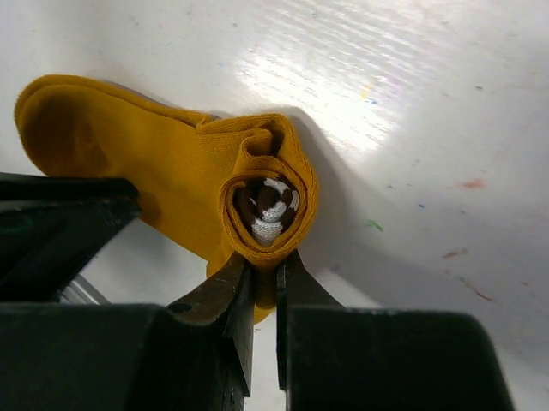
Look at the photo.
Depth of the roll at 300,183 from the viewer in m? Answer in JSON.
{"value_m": 0.130}
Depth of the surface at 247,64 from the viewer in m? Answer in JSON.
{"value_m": 0.137}
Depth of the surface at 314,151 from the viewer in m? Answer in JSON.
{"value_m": 0.136}
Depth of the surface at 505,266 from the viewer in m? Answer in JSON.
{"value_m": 0.114}
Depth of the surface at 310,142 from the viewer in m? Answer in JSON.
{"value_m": 0.135}
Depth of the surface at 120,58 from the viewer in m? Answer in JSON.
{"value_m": 0.175}
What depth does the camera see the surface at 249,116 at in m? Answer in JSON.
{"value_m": 0.139}
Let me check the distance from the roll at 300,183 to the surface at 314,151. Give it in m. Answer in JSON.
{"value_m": 0.016}
